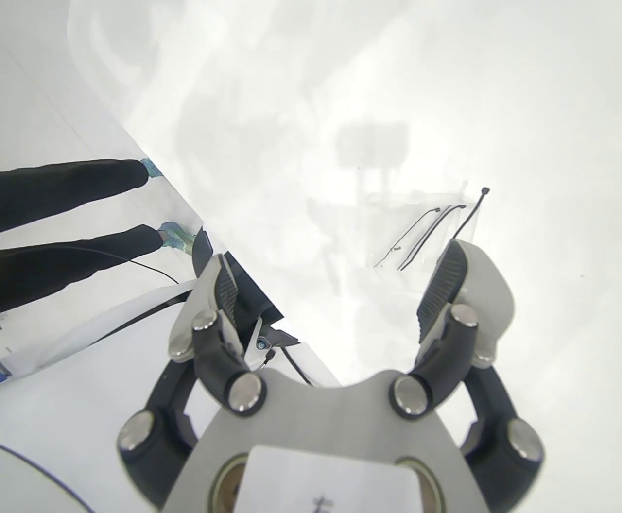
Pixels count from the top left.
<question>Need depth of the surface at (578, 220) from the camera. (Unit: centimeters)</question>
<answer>19.2 cm.</answer>
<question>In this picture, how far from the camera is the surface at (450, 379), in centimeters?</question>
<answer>Approximately 6.2 cm.</answer>
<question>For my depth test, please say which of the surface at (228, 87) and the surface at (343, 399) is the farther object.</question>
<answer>The more distant is the surface at (228, 87).</answer>
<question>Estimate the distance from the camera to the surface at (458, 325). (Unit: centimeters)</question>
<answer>About 7.2 cm.</answer>
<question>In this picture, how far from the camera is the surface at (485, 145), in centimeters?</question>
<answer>The surface at (485, 145) sits about 19.2 cm away.</answer>
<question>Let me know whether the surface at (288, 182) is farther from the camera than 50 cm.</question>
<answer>no</answer>
